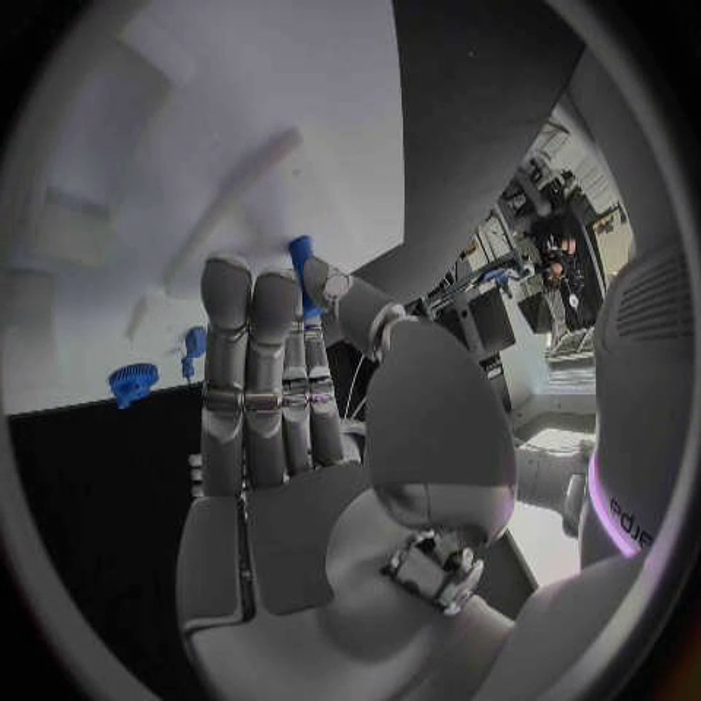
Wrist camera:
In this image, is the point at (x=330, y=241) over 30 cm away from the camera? no
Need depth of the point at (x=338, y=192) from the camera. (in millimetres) 104 mm
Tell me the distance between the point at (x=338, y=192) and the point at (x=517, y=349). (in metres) 3.261 m
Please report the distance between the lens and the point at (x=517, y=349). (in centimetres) 219.2 cm
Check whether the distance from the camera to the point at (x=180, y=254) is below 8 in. yes
